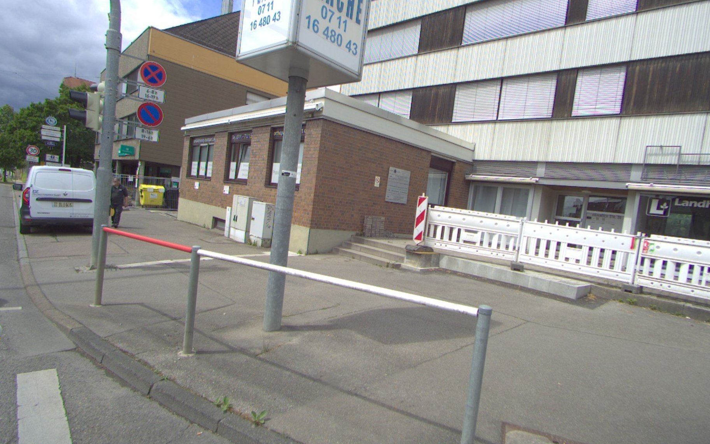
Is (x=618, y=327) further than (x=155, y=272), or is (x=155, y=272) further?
(x=155, y=272)

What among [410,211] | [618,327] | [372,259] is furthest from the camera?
[410,211]

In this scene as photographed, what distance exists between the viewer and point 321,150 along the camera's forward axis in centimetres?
1024

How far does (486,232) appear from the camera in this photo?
8.86 m

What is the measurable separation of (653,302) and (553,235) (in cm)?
208

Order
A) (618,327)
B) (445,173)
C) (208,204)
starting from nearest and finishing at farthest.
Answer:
(618,327), (445,173), (208,204)

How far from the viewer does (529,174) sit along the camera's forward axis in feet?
44.6

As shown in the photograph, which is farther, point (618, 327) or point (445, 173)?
point (445, 173)

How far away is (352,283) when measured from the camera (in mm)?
7210

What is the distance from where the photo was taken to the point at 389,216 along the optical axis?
12.3 m

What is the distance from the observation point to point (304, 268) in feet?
27.0

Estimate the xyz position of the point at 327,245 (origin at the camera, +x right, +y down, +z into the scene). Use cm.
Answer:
(-76, 62, 1073)

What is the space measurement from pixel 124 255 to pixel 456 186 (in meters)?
10.9

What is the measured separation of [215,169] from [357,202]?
7062 mm

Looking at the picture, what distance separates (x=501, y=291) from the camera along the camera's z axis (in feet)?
24.2

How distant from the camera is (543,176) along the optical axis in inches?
522

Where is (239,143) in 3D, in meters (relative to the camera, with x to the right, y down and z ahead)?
(-4.22, -2.78, 14.24)

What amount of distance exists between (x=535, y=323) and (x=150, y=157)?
25616mm

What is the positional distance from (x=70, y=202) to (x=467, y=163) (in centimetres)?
1281

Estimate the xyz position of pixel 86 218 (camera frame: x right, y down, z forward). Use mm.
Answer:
(-7391, -74, 10762)

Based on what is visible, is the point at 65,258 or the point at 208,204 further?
the point at 208,204

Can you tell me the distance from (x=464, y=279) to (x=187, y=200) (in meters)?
13.8

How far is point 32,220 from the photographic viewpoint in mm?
10009
